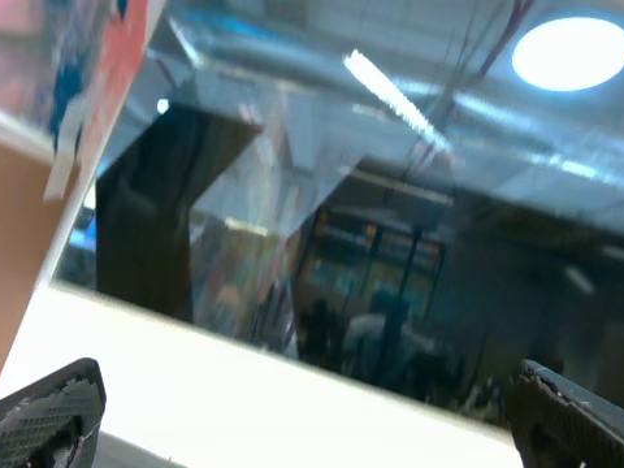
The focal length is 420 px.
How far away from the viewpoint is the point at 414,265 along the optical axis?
83.4 cm

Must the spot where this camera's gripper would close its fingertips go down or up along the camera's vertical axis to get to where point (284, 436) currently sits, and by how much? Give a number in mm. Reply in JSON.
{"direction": "down", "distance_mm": 315}

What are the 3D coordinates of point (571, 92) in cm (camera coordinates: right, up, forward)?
(56.3, 30.7, 92.3)

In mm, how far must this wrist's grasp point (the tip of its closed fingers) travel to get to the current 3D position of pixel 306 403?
690

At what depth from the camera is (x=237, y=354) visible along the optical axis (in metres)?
0.752

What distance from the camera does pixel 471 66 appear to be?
929 millimetres

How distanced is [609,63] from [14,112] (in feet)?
3.747

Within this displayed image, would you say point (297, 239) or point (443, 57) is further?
point (443, 57)

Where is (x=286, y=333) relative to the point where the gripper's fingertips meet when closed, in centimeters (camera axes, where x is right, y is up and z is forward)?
(-4.5, -15.4, 70.2)

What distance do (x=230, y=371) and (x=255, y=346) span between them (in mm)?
67

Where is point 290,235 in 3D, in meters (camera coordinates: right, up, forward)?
(-0.043, -0.004, 0.837)

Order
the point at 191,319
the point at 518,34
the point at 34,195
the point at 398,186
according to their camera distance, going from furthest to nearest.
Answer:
the point at 518,34
the point at 398,186
the point at 191,319
the point at 34,195

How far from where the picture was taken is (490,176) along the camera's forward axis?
0.878m

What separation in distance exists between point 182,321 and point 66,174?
0.345 meters

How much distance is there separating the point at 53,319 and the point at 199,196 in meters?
0.352

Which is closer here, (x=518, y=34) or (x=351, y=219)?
(x=351, y=219)

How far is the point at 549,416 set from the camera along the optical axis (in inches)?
3.12

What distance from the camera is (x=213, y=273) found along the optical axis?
2.681 feet

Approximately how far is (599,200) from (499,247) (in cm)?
23.8

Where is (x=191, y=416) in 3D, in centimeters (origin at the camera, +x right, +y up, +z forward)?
(-21.1, -32.0, 73.2)

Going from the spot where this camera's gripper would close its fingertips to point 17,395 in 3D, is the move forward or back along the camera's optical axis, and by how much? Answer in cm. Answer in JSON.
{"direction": "back", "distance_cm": 2.1}

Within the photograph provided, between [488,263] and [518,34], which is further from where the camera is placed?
[518,34]

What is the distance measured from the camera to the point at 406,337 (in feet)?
2.640

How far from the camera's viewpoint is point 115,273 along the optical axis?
817 mm

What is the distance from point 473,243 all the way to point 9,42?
0.841 metres

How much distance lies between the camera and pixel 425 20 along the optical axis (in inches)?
37.08

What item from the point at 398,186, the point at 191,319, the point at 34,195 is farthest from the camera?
the point at 398,186
